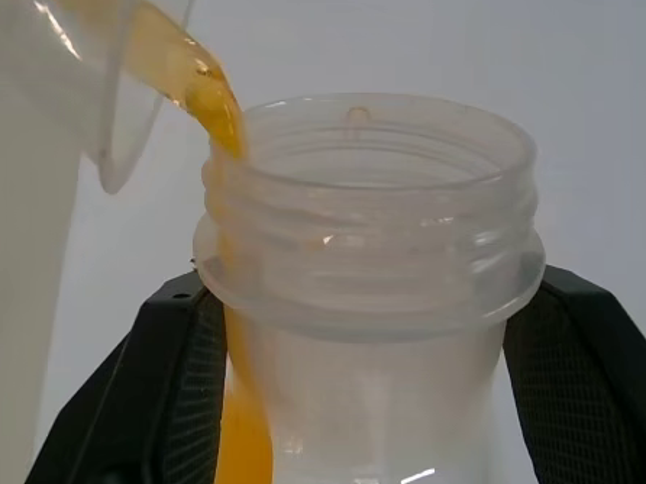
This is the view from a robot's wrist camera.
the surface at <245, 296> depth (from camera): 78 mm
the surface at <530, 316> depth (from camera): 82 mm
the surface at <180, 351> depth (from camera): 69 mm
